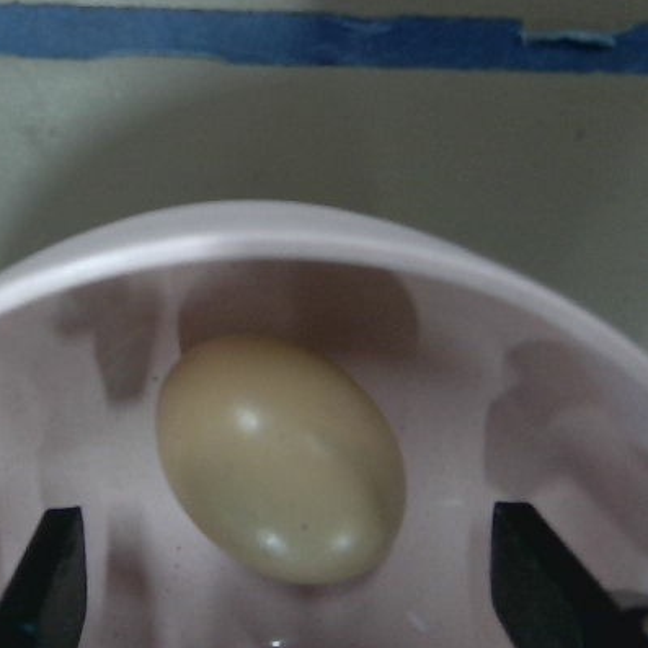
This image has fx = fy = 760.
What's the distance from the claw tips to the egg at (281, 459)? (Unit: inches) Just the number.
1.2
